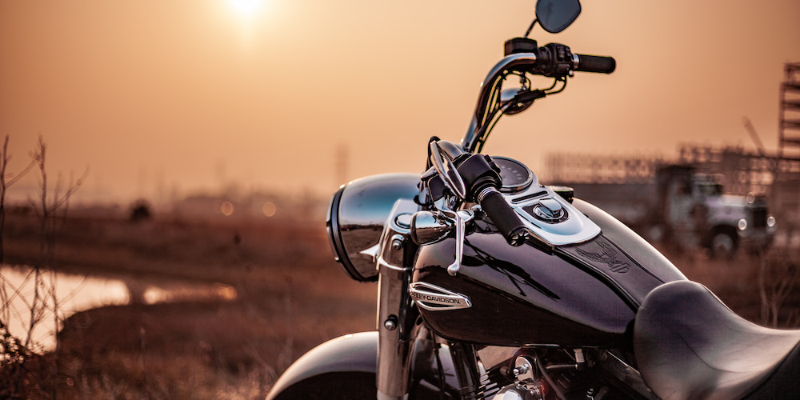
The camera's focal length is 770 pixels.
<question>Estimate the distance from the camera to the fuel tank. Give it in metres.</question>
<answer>Estimated at 1.35 m.</answer>
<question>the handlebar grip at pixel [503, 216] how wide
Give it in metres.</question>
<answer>Close to 0.04 m.</answer>
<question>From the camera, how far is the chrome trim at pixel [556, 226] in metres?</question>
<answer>About 1.40 m from the camera.</answer>
